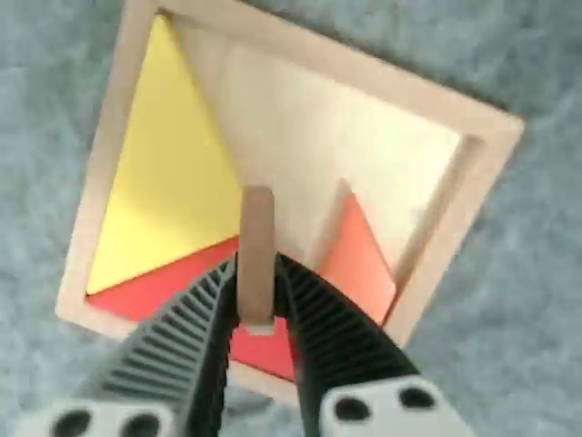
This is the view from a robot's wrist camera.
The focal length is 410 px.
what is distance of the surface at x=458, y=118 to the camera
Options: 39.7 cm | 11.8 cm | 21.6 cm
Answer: 11.8 cm
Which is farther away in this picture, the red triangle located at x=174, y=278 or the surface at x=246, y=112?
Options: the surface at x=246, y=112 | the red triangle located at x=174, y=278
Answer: the red triangle located at x=174, y=278
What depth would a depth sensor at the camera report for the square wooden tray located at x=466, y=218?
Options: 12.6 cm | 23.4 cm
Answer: 12.6 cm
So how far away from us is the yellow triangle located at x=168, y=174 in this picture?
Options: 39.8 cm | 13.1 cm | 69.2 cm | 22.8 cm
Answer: 13.1 cm
